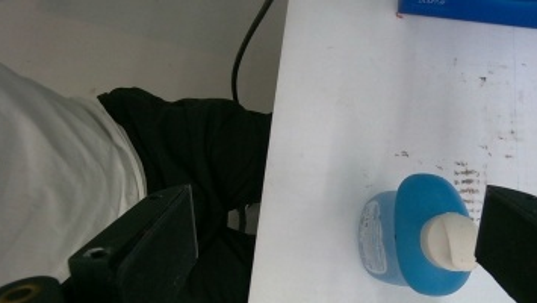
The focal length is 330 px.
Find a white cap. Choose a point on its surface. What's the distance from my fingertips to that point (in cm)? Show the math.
Where the fingertips would meet: at (331, 200), depth ≈ 11.2 cm
White cap: at (448, 232), depth ≈ 18.3 cm
Forward = object depth - fingertip depth = 18.3 - 11.2 = 7.1 cm
Right of the fingertips ≈ 7.1 cm
Down from the fingertips ≈ 2.2 cm
Total distance = √(forward² + right² + down²) = √(7.1² + 7.1² + 2.2²) = 10.3 cm
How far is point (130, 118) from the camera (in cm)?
47.6
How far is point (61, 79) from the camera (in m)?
1.138
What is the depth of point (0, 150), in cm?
32.2
